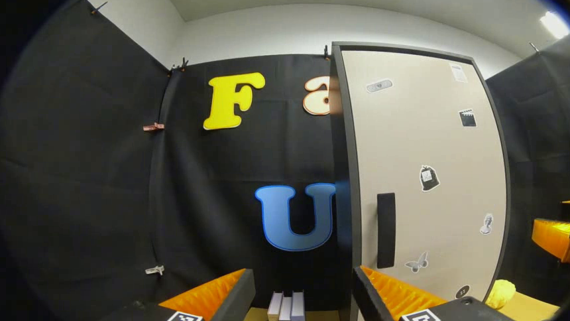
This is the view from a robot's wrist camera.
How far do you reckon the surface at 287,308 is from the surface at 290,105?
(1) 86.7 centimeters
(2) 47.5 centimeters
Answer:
(1) 86.7 centimeters
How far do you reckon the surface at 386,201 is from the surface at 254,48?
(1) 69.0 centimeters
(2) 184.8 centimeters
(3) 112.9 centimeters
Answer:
(3) 112.9 centimeters
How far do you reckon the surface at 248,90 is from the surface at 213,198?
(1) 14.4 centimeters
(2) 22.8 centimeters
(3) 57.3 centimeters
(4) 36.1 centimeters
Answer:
(3) 57.3 centimeters
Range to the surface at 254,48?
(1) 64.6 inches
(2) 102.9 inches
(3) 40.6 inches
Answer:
(3) 40.6 inches
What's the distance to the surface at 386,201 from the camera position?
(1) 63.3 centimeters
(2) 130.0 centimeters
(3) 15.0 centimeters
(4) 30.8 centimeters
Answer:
(4) 30.8 centimeters
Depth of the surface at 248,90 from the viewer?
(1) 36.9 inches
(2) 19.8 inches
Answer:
(1) 36.9 inches
